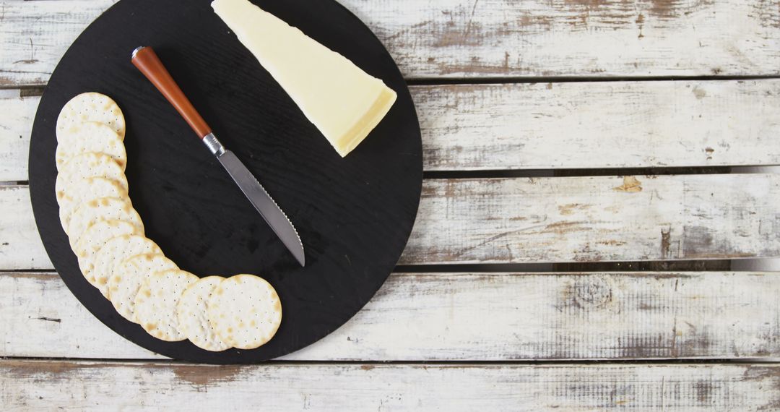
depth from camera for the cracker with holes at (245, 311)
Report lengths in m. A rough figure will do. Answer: Approximately 0.57 m.
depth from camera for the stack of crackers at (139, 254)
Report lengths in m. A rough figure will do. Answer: Approximately 0.56 m.
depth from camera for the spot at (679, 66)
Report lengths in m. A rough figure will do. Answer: Approximately 0.61 m.
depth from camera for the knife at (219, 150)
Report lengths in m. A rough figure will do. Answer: Approximately 0.57 m.
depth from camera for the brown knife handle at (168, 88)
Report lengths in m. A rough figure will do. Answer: Approximately 0.57 m.
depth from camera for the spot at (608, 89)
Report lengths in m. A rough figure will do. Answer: Approximately 0.61 m.
